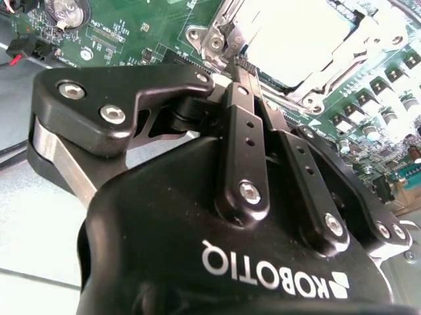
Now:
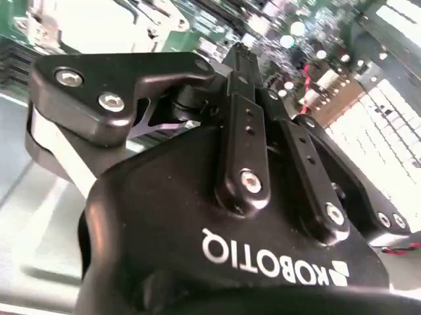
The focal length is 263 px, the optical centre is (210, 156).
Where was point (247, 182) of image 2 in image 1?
moved
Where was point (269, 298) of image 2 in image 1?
on the gripper
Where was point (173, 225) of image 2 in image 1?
on the gripper
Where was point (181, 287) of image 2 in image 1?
on the gripper
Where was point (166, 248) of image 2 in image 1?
on the gripper
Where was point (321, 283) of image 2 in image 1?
on the gripper
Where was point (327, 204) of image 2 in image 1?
on the gripper
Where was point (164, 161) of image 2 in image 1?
on the gripper
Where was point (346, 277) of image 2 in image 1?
on the gripper
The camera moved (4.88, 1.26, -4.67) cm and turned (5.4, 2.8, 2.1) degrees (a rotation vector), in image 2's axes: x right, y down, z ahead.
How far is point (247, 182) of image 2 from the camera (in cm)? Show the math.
In image 1: it moved, so can't triangulate
Depth by eye ≈ 6.6 cm
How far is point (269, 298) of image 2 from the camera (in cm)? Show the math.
In image 1: it moves with the camera, so can't triangulate
Depth by eye ≈ 4.9 cm
